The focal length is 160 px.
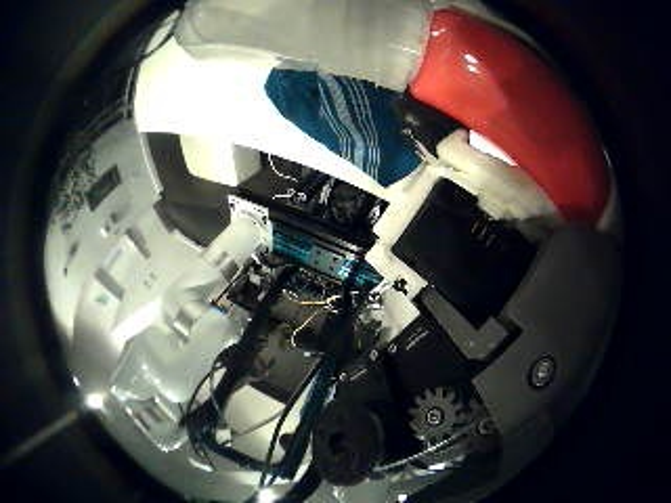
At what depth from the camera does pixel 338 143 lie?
0.764 ft

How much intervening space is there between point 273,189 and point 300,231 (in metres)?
0.93

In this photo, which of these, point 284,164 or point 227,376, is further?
point 284,164

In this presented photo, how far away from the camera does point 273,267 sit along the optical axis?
524 mm

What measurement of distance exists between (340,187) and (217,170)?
832 millimetres

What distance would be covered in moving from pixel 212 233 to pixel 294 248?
239.0cm

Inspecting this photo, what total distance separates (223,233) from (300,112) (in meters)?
0.32

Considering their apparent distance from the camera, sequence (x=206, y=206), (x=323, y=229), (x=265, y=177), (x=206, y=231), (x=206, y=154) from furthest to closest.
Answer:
(x=206, y=231) > (x=206, y=206) > (x=265, y=177) > (x=206, y=154) > (x=323, y=229)

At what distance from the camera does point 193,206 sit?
1806 millimetres

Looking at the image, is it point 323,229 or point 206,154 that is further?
point 206,154

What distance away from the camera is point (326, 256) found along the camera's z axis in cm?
41.6

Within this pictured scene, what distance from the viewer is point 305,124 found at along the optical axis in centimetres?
23.3

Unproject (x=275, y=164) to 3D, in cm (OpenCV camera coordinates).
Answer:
(-40.5, -58.7, 100.0)

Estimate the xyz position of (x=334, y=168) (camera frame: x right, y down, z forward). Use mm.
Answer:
(2, -162, 304)

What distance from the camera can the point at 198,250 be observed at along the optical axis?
100.49 inches

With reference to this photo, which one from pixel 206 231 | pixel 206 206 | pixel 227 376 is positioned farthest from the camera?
pixel 206 231

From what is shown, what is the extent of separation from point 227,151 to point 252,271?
726mm

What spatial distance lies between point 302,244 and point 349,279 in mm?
171

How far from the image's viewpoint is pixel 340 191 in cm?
73.0

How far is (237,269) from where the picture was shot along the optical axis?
1.132 feet

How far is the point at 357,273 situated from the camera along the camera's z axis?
1.421 feet

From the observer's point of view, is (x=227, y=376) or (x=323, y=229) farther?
(x=323, y=229)

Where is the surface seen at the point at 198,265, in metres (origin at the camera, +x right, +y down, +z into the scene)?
(-0.293, 0.037, 0.277)
